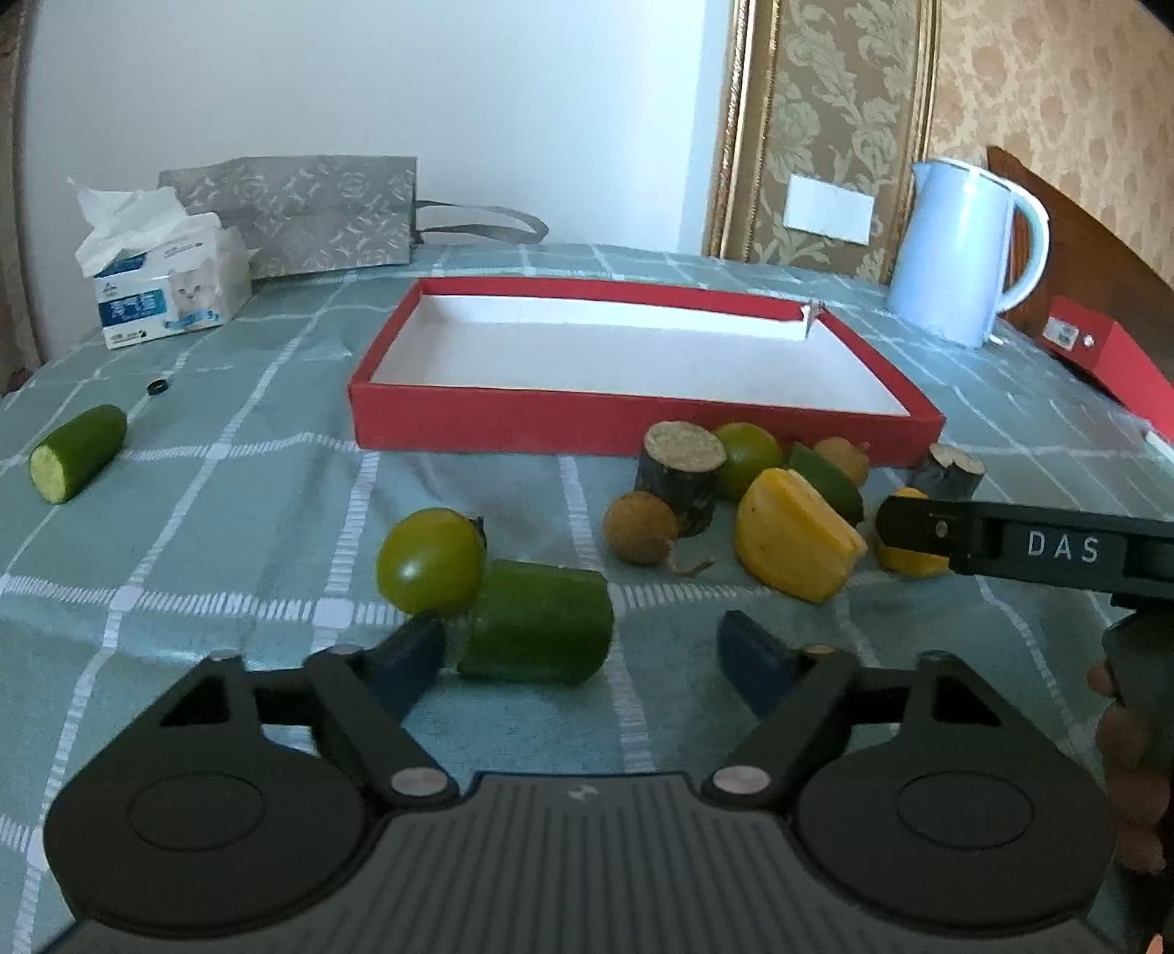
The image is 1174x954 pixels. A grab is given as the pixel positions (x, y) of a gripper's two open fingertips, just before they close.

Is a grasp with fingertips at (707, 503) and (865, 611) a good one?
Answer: No

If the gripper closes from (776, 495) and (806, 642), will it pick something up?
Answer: No

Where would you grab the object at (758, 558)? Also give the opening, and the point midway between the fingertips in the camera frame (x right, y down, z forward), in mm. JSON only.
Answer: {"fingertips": [[688, 560], [874, 556]], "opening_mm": 82, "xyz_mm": [78, 26, 196]}

